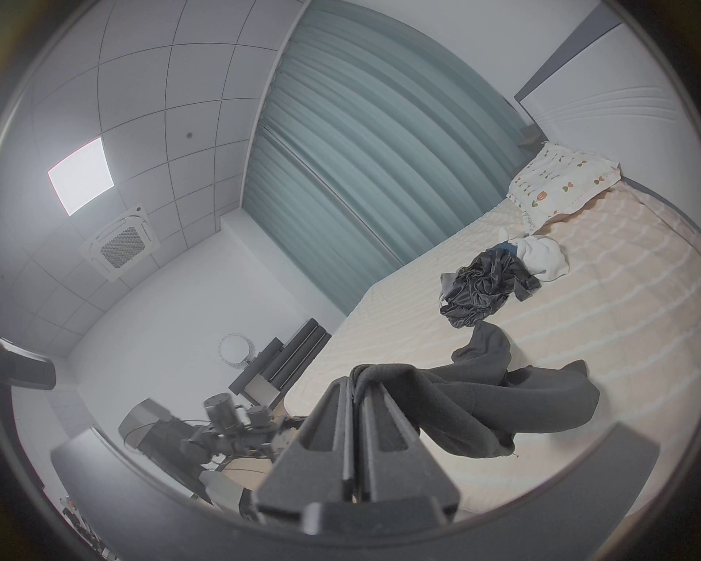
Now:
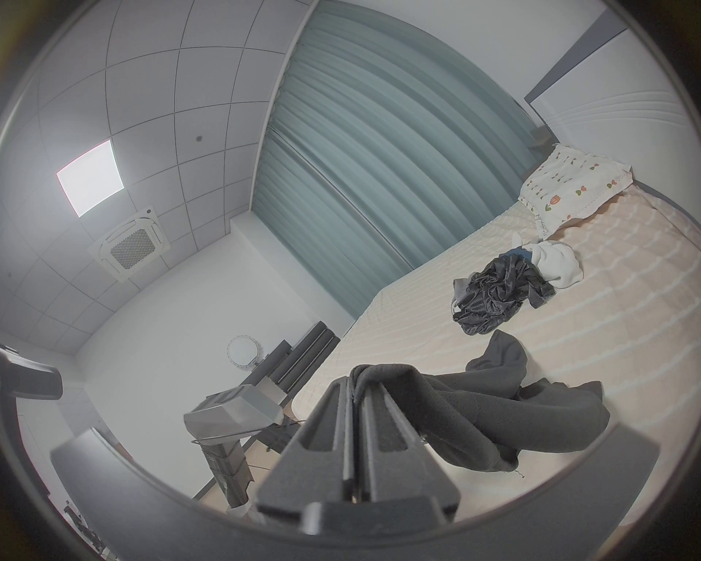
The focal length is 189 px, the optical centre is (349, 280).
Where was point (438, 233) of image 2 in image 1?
[428, 230]
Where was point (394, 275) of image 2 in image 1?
[385, 272]
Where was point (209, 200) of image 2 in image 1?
[199, 197]
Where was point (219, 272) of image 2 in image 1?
[209, 270]
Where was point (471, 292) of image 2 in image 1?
[457, 286]
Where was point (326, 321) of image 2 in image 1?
[318, 318]
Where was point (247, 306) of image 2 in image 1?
[238, 304]
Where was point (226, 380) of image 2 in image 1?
[218, 379]
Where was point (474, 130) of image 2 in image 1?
[464, 128]
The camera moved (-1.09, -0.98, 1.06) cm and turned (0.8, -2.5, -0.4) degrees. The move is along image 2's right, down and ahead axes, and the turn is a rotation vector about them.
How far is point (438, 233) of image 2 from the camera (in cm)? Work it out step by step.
Same point in image 1: (428, 230)
Lens distortion: small
With the camera's turn undone = (428, 230) rotated by (-0.8, 2.5, 0.4) degrees = (438, 232)
Disparity in y = 232 - 233 = -1 px, too small to triangulate
Depth ~ 167.0 cm
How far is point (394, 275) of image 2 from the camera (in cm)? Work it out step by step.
Same point in image 1: (385, 272)
Lens distortion: small
With the camera's turn undone = (385, 272) rotated by (-0.8, 2.5, 0.4) degrees = (394, 275)
Disparity in x = 394 - 394 = 0 px, too small to triangulate
Depth ~ 227.9 cm
